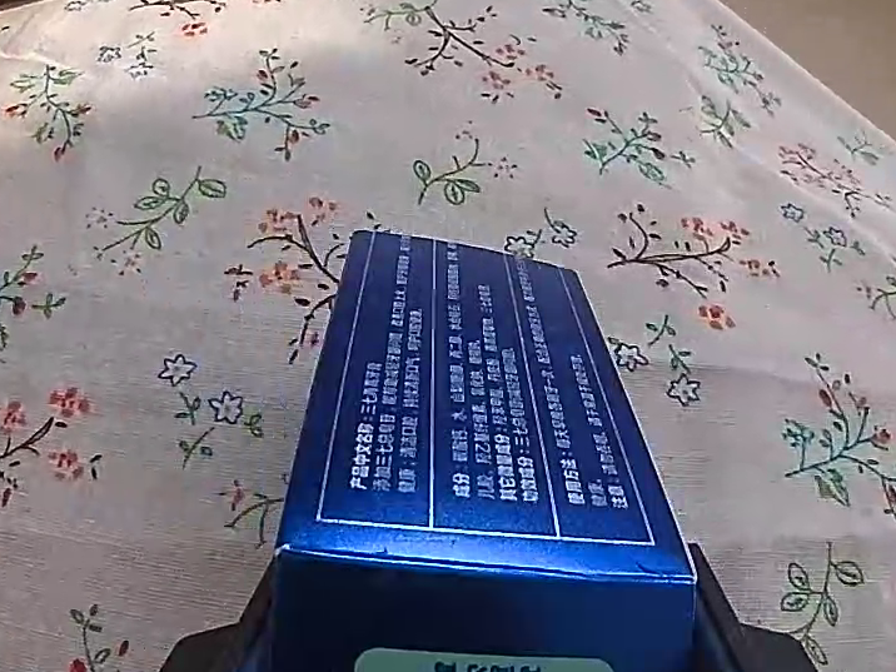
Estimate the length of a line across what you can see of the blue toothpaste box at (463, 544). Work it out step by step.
Physical size ≈ 5.2 cm
Edges: (278, 535), (686, 556)
Size in pixels = √((686 − 278)² + (556 − 535)²) = 409 px
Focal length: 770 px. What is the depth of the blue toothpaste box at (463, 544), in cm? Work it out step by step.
Distance = focal length × physical size / size in pixels = 770 × 5.2 / 409 = 9.8 cm
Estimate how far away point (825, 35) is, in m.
0.843
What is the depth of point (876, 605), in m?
0.182
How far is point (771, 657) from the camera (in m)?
0.087
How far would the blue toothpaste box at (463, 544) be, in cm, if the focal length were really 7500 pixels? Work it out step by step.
Distance = focal length × physical size / size in pixels = 7500 × 5.2 / 409 = 95.4 cm
